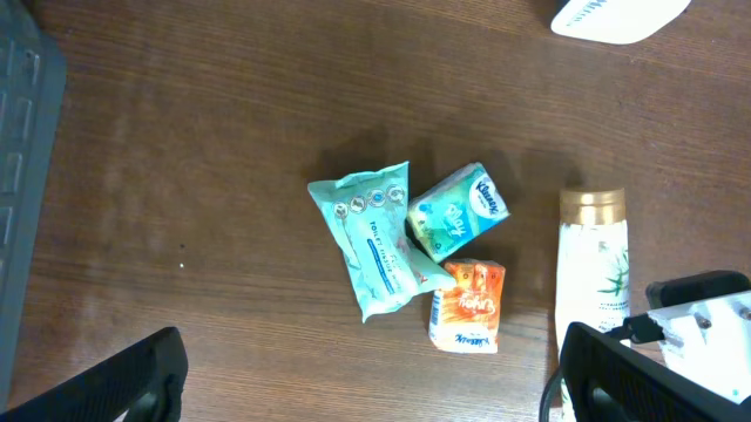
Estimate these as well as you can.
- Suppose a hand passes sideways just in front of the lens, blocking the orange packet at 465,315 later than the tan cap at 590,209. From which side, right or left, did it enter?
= right
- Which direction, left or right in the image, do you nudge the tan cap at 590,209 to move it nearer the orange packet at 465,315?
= left
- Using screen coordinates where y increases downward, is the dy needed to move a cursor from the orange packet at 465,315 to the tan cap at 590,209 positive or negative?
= negative
